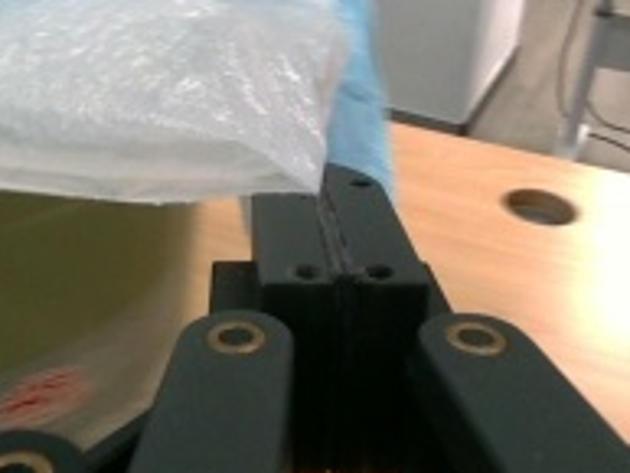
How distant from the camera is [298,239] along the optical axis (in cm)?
8.9

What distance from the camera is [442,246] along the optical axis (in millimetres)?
456

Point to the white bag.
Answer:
[50,70]

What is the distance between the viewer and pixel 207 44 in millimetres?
95

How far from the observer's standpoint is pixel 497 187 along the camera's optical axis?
20.71 inches

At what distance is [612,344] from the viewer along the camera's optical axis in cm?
39.2

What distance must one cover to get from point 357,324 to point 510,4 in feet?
7.494

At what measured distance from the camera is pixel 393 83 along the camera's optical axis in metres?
1.961

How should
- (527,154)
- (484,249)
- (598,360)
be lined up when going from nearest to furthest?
(598,360) → (484,249) → (527,154)

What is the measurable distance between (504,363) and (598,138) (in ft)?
7.113

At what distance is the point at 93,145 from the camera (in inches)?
3.36

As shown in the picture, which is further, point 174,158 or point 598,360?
point 598,360

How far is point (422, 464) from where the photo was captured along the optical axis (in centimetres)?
7.7

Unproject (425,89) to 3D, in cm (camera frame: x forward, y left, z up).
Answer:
(193.9, -29.7, 40.2)

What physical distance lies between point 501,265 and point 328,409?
1.233ft

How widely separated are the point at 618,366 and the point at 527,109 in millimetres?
1932

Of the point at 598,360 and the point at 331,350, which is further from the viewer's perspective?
the point at 598,360

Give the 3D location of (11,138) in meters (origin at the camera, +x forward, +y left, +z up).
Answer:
(0.084, 0.038, 0.012)
